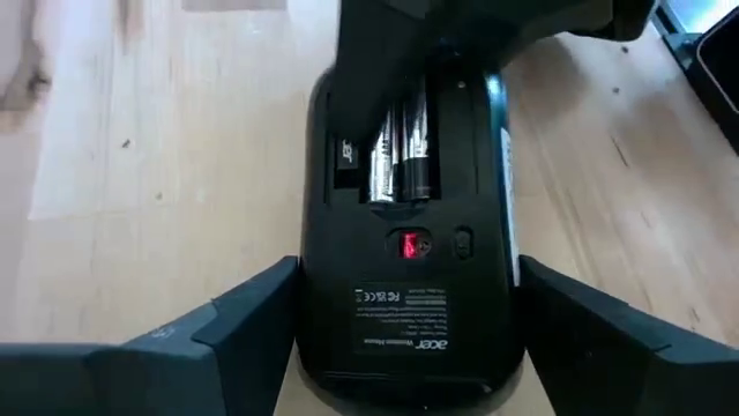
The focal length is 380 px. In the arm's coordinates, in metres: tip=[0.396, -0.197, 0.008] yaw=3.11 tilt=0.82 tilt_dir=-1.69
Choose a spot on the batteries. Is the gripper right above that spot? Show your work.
Batteries: at (402, 156)
Spot straight below the gripper: (407, 277)
Offset right in the image ≈ -0.004 m
Offset up in the image ≈ 0.029 m
Image right, in the arm's axes = (cos(yaw), sin(yaw)) = (cos(3.11), sin(3.11)) = (-1.000, 0.032)
Image up, in the arm's axes = (-sin(yaw), cos(yaw)) = (-0.032, -1.000)
Move = offset right × image right + offset up × image up = -0.004 × (-1.000, 0.032) + 0.029 × (-0.032, -1.000) = (0.003, -0.029) m
Target = tip + move = (0.396, -0.197) + (0.003, -0.029) = (0.399, -0.226) m
Length of the move = √(0.003² + (-0.029)²) = 0.029 m
Lined up (within 0.02 m)? 0.029 ≥ 0.02, so no
